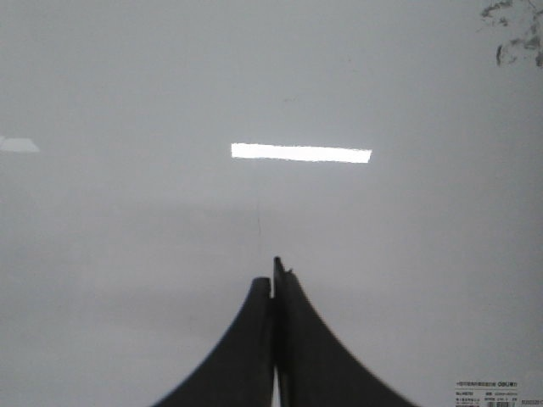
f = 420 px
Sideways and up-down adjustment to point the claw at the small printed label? Right 16.1 cm and down 17.4 cm
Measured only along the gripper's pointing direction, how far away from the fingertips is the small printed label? 13.8 cm
